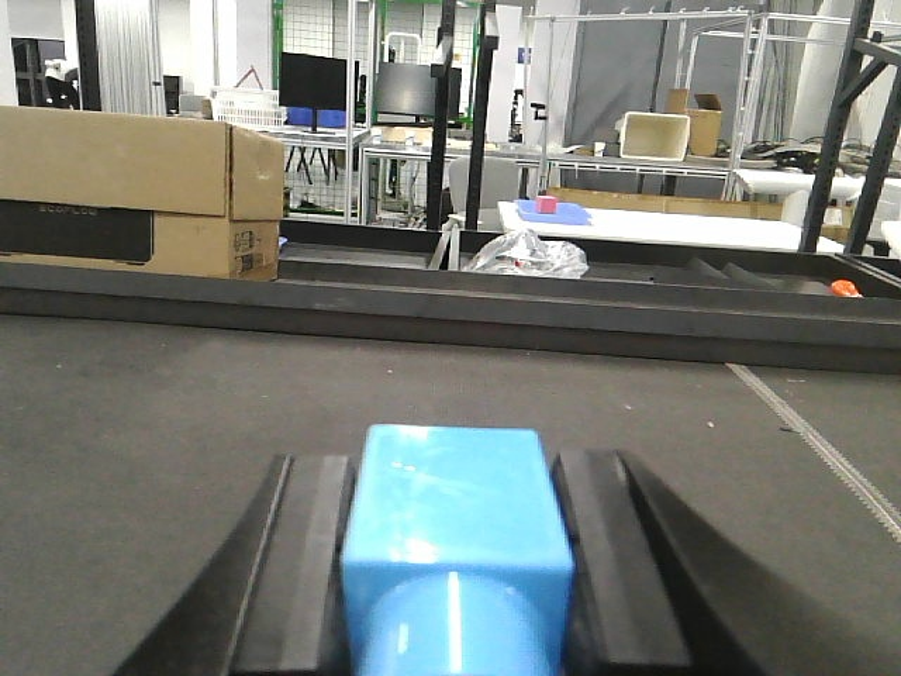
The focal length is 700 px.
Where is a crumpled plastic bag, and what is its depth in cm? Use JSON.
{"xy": [524, 254], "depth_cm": 171.4}
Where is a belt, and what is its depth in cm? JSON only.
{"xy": [171, 409], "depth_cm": 77.4}
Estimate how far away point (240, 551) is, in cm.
8.9
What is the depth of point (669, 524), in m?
0.091
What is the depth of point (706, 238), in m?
2.177
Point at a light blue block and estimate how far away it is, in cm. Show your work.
Position in the image: (454, 523)
Opposite edges: (342, 549), (572, 549)
Size in the image = 572 - 342 = 230 px
Real size ≈ 2.8 cm
Distance = focal length × real size / size in the image = 700 × 2.8 / 230 = 8.5 cm
